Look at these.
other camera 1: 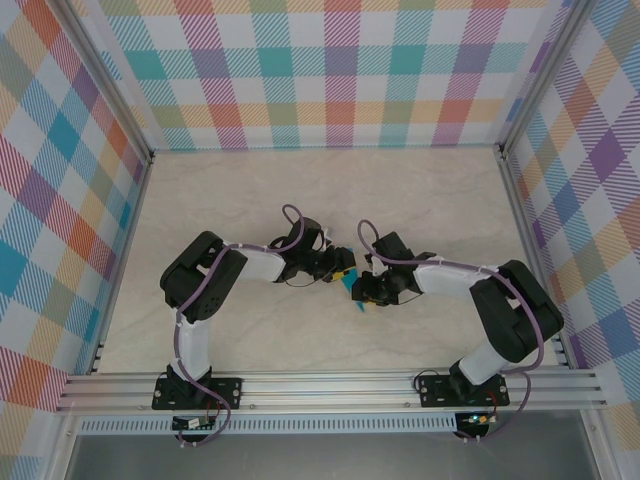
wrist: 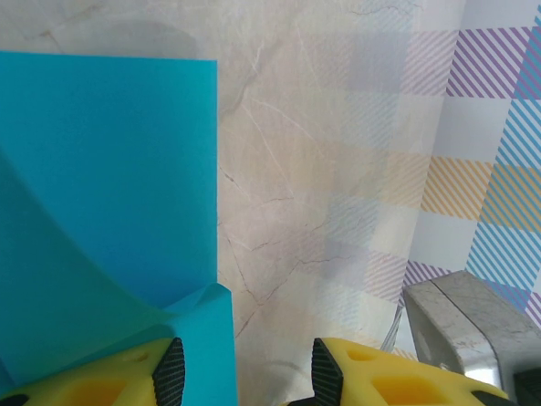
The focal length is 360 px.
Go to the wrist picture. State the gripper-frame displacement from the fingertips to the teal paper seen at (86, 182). left by 30 millimetres, up by 49 millimetres, back by 5 millimetres
